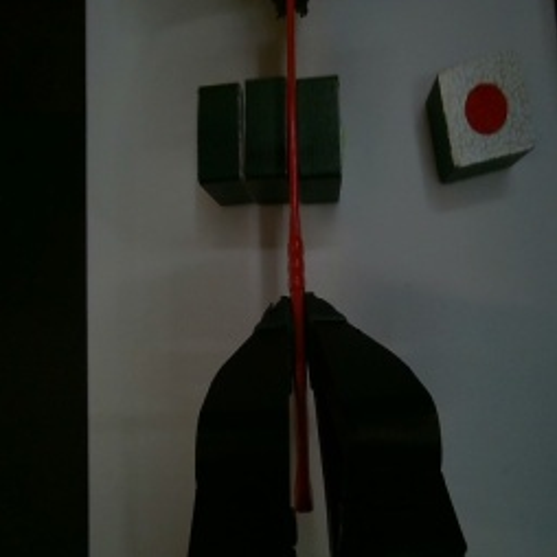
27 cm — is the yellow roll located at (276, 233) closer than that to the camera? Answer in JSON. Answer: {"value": null}
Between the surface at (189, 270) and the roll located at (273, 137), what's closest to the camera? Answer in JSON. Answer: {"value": "roll located at (273, 137)"}
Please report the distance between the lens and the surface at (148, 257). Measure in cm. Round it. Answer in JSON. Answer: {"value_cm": 19}
